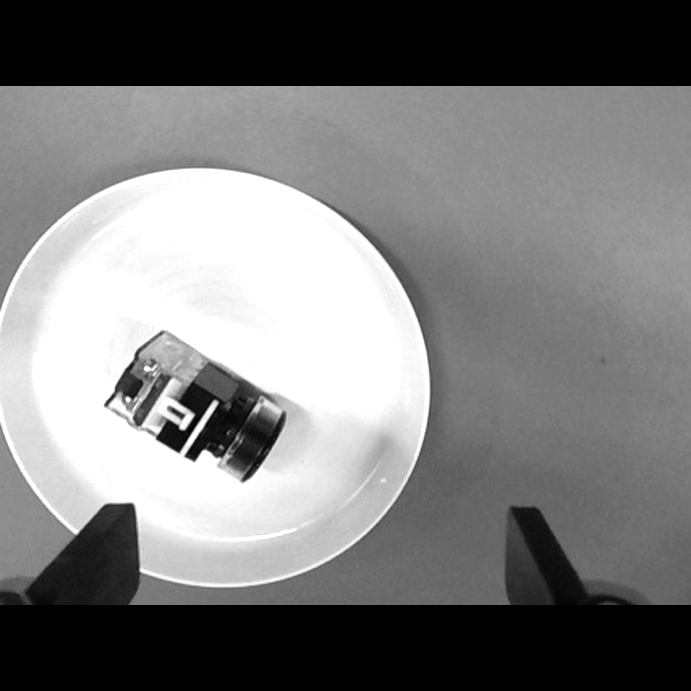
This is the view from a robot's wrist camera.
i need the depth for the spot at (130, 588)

Approx. 15.3 cm.

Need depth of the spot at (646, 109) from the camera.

Approx. 24.9 cm.

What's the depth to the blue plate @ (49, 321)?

Approx. 27.6 cm.

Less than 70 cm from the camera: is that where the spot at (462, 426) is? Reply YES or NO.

YES.

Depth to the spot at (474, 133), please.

Approx. 25.4 cm.

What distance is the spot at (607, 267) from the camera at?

Approx. 26.7 cm.

